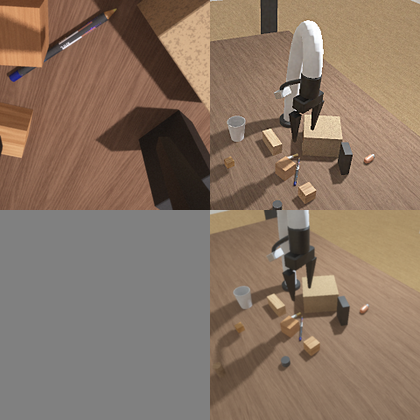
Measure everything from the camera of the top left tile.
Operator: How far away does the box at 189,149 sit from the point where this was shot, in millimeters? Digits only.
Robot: 270
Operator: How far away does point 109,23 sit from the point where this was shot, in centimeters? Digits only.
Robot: 25.7
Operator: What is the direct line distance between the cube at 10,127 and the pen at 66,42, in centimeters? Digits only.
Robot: 10.6
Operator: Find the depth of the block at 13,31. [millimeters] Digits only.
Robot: 206
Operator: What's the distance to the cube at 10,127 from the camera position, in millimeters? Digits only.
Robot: 270
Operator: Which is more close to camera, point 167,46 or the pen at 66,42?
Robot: point 167,46
